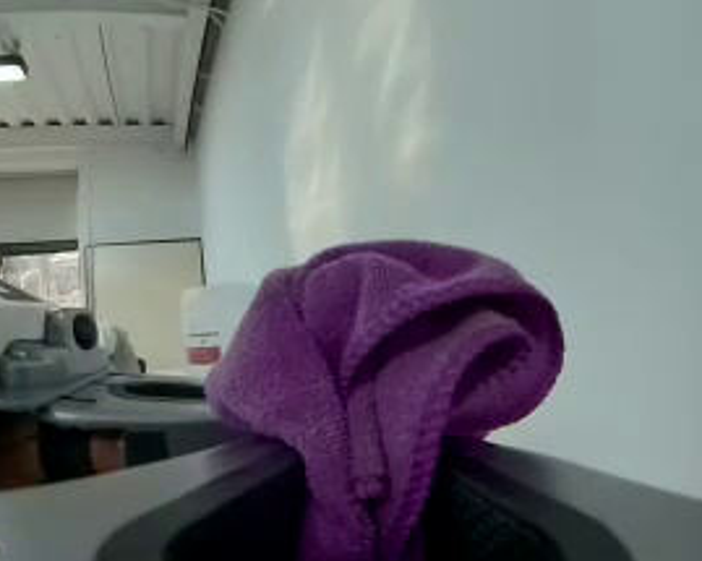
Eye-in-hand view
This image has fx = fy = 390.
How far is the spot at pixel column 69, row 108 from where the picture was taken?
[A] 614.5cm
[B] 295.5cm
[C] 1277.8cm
[B]
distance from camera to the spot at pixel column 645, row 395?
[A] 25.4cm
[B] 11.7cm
[A]
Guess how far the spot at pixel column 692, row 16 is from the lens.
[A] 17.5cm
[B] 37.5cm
[A]
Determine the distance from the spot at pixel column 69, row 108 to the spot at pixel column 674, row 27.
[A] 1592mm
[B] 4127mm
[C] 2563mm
[B]
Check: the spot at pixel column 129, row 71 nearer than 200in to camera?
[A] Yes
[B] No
[A]
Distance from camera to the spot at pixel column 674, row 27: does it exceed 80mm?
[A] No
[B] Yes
[B]
